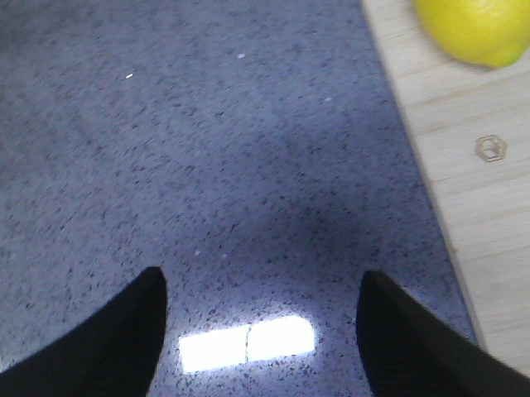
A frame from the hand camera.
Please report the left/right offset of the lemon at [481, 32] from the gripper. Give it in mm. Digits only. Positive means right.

115

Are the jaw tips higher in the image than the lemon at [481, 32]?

no

